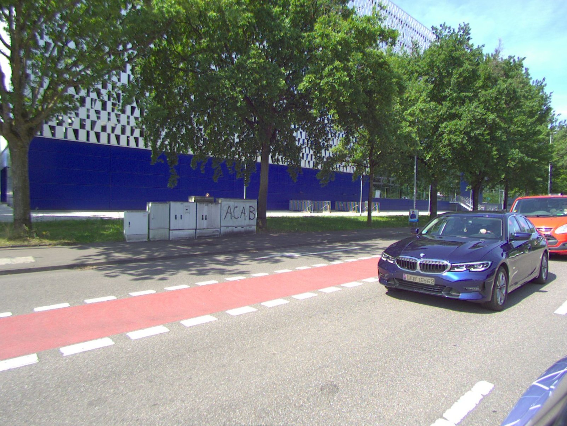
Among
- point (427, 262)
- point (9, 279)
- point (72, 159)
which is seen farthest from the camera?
point (72, 159)

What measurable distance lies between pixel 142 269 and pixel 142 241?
4.76m

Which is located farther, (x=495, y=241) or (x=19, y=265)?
(x=19, y=265)

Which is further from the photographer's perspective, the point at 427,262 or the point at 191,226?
the point at 191,226

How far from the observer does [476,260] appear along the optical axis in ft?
17.1

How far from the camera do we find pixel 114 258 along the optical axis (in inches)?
368

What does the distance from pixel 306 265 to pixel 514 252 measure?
4.61 metres

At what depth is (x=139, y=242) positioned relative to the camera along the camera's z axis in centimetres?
1239

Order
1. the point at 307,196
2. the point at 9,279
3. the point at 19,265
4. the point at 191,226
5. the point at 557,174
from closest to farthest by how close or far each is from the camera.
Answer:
1. the point at 9,279
2. the point at 19,265
3. the point at 191,226
4. the point at 307,196
5. the point at 557,174

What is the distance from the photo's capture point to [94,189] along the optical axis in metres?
24.8

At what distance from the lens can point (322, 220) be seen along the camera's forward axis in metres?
25.2

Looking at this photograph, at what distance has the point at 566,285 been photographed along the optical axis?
23.3 ft

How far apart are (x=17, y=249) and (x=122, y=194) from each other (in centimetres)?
1708

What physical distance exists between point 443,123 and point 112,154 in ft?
83.1

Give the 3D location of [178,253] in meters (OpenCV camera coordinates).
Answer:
(-3.25, 1.21, 10.72)

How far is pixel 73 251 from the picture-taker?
10078 mm

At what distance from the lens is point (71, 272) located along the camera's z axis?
783cm

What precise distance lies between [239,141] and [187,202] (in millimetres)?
6451

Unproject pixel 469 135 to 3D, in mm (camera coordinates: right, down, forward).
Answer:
(15337, -6132, 30073)

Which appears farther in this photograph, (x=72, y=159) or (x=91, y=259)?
(x=72, y=159)

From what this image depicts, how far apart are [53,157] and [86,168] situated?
86.4 inches

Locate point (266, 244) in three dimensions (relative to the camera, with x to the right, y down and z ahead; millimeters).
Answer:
(-672, 1155, 13310)

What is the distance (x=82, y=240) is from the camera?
1163cm
